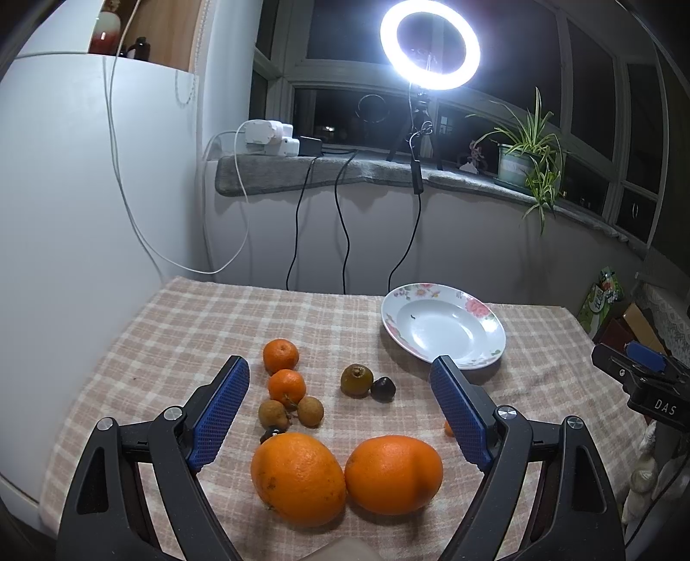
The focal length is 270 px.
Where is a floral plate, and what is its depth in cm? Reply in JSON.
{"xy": [432, 320], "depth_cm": 36.9}
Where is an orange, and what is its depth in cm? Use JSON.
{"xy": [298, 478], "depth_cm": 12.4}
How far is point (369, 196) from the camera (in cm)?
51.4
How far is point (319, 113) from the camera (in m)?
1.076
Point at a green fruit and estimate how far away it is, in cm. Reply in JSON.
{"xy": [358, 378], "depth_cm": 25.1}
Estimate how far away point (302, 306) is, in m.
0.382
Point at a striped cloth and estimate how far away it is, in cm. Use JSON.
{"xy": [180, 339], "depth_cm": 29.8}
